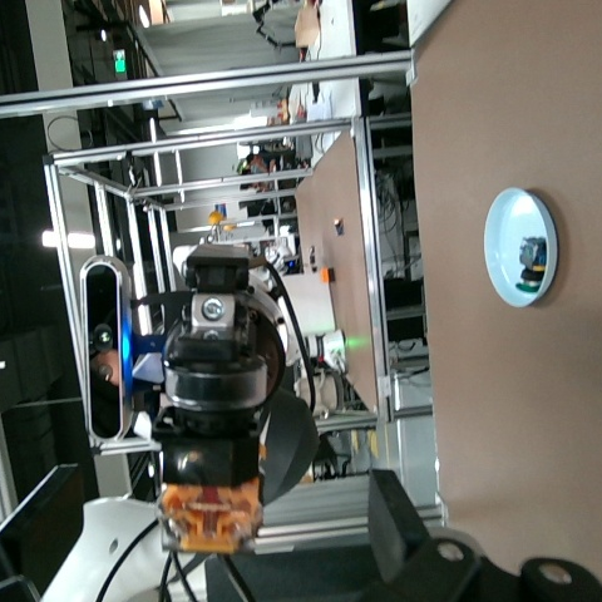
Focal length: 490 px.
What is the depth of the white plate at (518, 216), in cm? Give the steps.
True size ≈ 17.9 cm
Edges: (520, 190), (520, 306)
Size in pixels = 306 - 190 = 116 px
Distance from the camera = focal length × true size / size in pixels = 490 × 17.9 / 116 = 75.6 cm
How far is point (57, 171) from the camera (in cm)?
190.1
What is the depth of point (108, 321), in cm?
31.1
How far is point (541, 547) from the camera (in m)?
0.803
